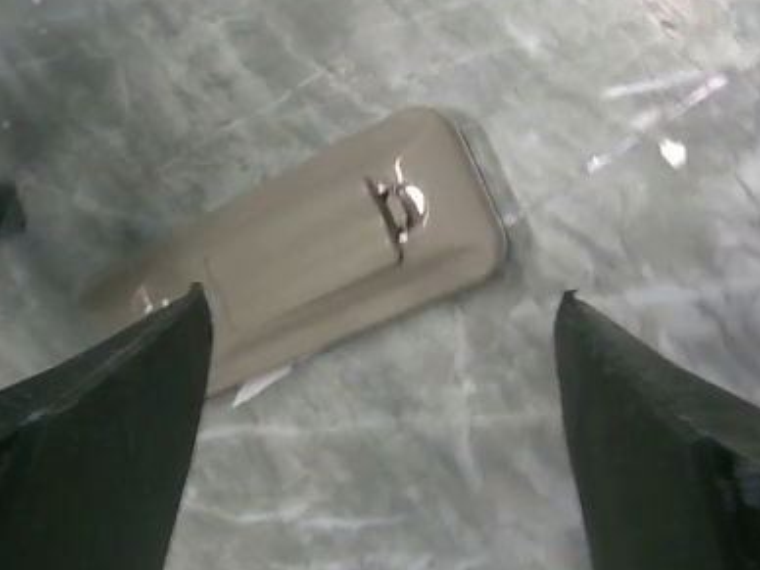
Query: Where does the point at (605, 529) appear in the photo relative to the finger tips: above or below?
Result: below
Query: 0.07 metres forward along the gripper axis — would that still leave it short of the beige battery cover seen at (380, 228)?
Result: no
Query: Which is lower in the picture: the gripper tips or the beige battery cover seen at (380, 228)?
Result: the gripper tips
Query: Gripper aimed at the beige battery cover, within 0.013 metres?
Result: no
